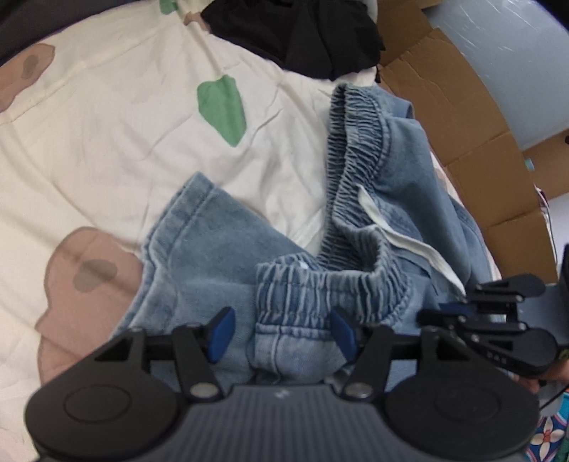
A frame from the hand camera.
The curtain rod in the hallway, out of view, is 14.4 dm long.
Q: How far off is the spot at pixel (261, 50) from whoever took this picture? Report lengths in inches.
A: 9.1 inches
Q: Estimate depth: the spot at pixel (378, 210). Report lengths in inches.
A: 8.4 inches
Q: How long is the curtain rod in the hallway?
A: 14.4 dm
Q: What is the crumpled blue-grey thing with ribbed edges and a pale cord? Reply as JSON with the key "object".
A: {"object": "garment"}
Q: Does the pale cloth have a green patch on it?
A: Yes, it does.
Q: Say whether the white drawstring at (408, 245) is located less than 10 inches from the camera that shot this.
A: Yes
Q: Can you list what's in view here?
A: A crumpled garment with a pale cord, a patterned light cloth, some black fabric, brown cushioned-looking panels and a black gripper.
Q: Along the viewing direction, how far away is the cream bedsheet at (106, 141)? Report lengths in inches.
A: 5.8 inches
